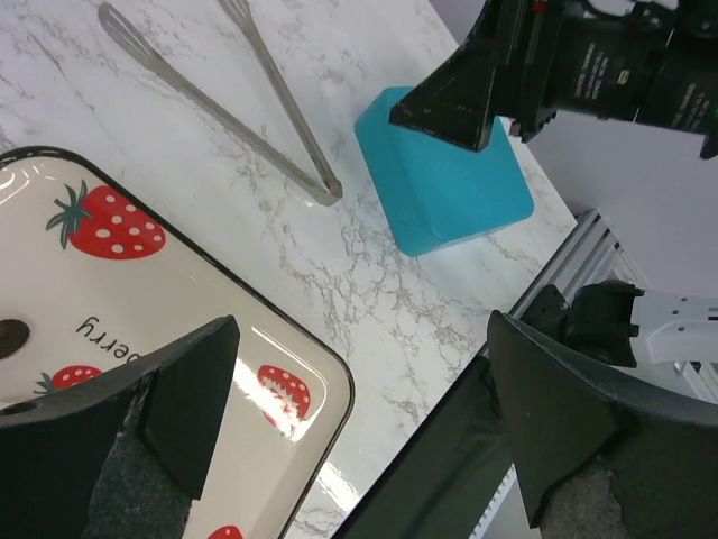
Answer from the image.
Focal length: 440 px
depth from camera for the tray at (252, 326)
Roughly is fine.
Roughly 40 cm.
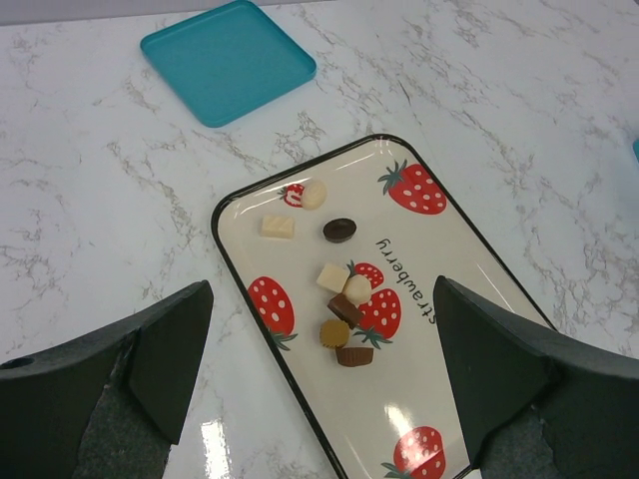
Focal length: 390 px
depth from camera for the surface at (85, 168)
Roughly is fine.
Roughly 45 cm.
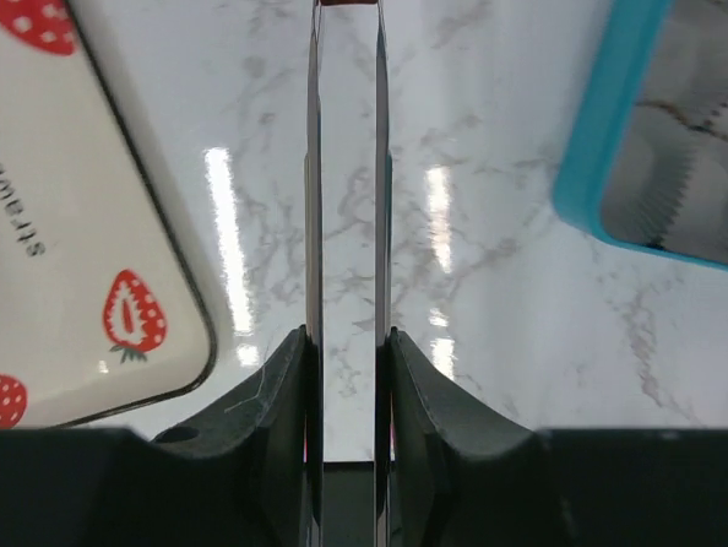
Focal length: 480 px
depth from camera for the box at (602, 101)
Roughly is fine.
Roughly 26 cm.
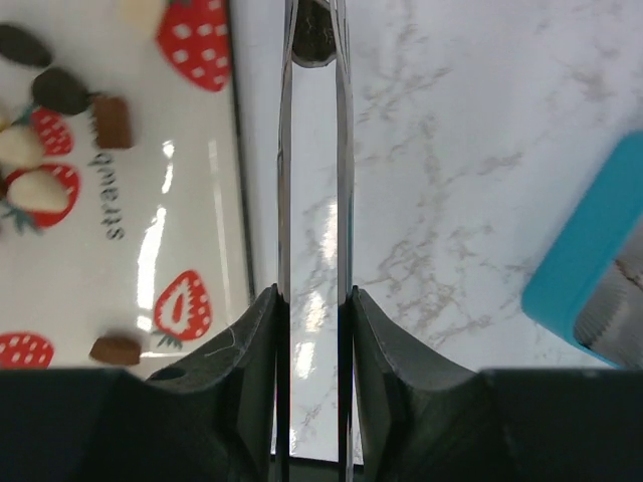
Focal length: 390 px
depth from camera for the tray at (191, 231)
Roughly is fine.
Roughly 30 cm.
